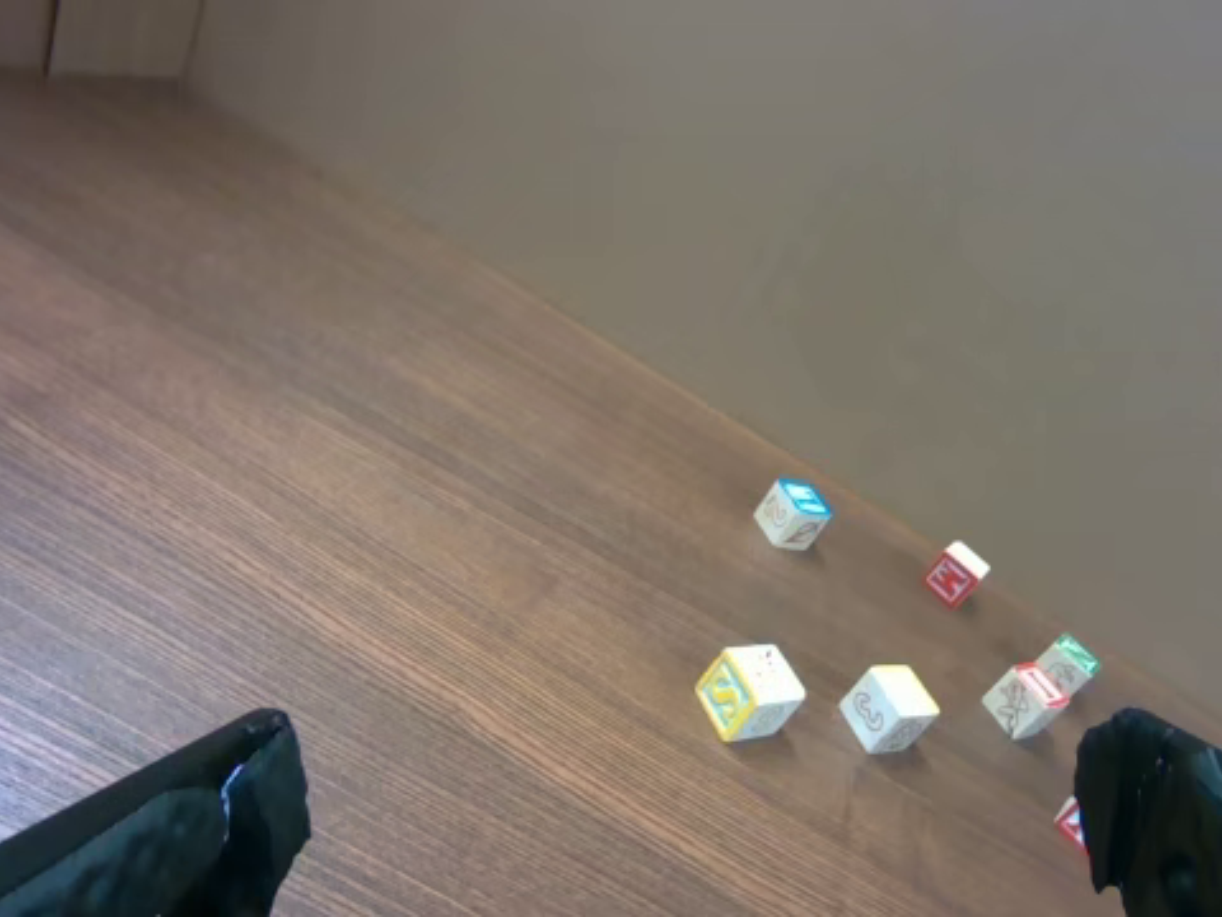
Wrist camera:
How wide do my fingers need to spread to hold the small wooden cube at (892, 709)? Use cm. -> Approximately 4.0 centimeters.
For this image, determine the depth of the small wooden cube at (892, 709). Use cm. -> Approximately 38.2 centimeters.
